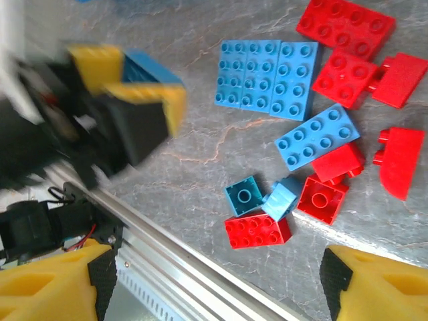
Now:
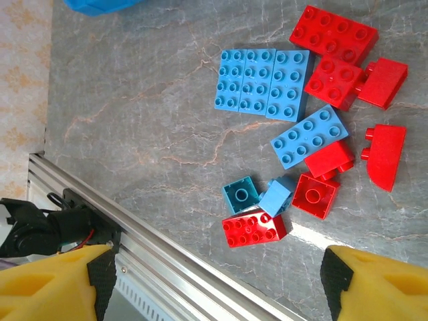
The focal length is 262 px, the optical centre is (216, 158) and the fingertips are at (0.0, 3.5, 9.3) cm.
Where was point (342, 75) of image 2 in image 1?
[355, 72]
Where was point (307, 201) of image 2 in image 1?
[314, 205]
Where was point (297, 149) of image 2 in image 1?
[303, 150]
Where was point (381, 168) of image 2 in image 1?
[395, 174]
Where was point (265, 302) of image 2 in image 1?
[269, 302]
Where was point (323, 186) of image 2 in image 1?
[331, 191]
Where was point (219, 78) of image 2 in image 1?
[219, 71]
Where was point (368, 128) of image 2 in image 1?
[382, 130]
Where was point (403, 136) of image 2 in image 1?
[420, 140]
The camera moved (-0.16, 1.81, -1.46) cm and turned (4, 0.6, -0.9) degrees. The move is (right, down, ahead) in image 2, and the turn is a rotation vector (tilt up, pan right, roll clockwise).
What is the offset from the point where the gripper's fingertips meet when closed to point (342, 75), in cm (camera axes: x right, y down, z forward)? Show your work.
Same point in image 1: (355, 72)
Lens distortion: small
Without the rotation = (355, 72) rotated by (-4, -0.6, 0.9) degrees = (350, 94)
Parallax in y = 94 - 75 = 19 px
Pixels from centre = 94 - 158 = -64 px
Depth = (focal length * move down - pixels from centre * move ahead) / parallax = (262 * 1.81 - (-64) * (-1.46)) / 19 = (474.22 - 93.44) / 19 = 380.78 / 19 = 20.0 cm
Right of the camera = (x - centre x) * depth / focal length = (342 - 216) * 20.0 / 262 = 9.6 cm
Down from the camera = (y - centre y) * depth / focal length = (75 - 158) * 20.0 / 262 = -6.3 cm
Offset = (right, down, depth) - fingertips = (9.6, -6.3, 20.0) - (0.0, 3.5, 9.3) = (9.6, -9.8, 10.7) cm
Between the fingers? no
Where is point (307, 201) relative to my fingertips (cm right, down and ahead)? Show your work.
Same point in image 1: (314, 205)
Lens distortion: small
Without the rotation = (314, 205) rotated by (-4, -0.6, 0.9) degrees = (311, 225)
Parallax in y = 225 - 201 = 24 px
Pixels from centre = 225 - 158 = 67 px
Depth = (focal length * move down - pixels from centre * move ahead) / parallax = (262 * 1.81 - 67 * (-1.46)) / 24 = (474.22 - (-97.82)) / 24 = 572.04 / 24 = 23.8 cm
Right of the camera = (x - centre x) * depth / focal length = (307 - 216) * 23.8 / 262 = 8.3 cm
Down from the camera = (y - centre y) * depth / focal length = (201 - 158) * 23.8 / 262 = 3.9 cm
Offset = (right, down, depth) - fingertips = (8.3, 3.9, 23.8) - (0.0, 3.5, 9.3) = (8.3, 0.4, 14.5) cm
Between the fingers? no
